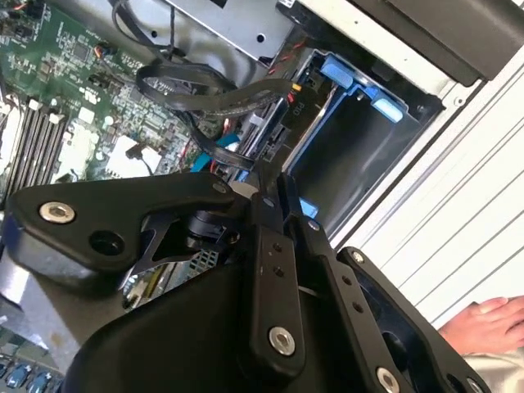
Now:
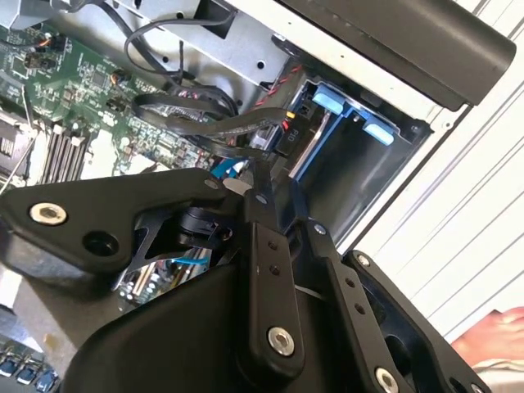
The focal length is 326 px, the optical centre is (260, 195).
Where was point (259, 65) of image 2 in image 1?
[259, 38]
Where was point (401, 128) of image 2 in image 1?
[410, 105]
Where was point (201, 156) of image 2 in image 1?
[190, 139]
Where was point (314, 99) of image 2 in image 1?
[322, 71]
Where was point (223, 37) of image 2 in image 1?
[222, 5]
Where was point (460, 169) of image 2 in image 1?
[451, 159]
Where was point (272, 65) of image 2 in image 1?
[272, 39]
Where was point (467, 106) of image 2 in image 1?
[481, 81]
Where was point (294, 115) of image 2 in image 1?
[300, 88]
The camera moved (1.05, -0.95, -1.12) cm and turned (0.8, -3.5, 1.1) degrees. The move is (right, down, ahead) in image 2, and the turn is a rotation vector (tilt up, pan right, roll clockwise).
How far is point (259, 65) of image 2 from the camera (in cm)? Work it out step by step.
Match in image 1: (259, 38)
Lens distortion: small
With the camera's turn undone = (259, 38) rotated by (-0.8, 3.5, -1.1) degrees = (276, 43)
Disparity in y = 43 - 65 = -22 px
Pixels from centre = 43 - 195 = -152 px
Depth = (focal length · move down - pixels from centre · move ahead) / disparity = (326 · (-0.95) - (-152) · (-1.12)) / (-22) = (-309.7 - 170.24) / (-22) = -479.94 / (-22) = 21.8 cm
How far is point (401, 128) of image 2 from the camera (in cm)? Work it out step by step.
Match in image 1: (410, 105)
Lens distortion: small
With the camera's turn undone = (410, 105) rotated by (-0.8, 3.5, -1.1) degrees = (432, 104)
Disparity in x = 432 - 401 = 31 px
Pixels from centre = 432 - 260 = 172 px
Depth = (focal length · move right - pixels from centre · move ahead) / disparity = (326 · 1.05 - 172 · (-1.12)) / 31 = (342.3 - (-192.64)) / 31 = 534.94 / 31 = 17.3 cm
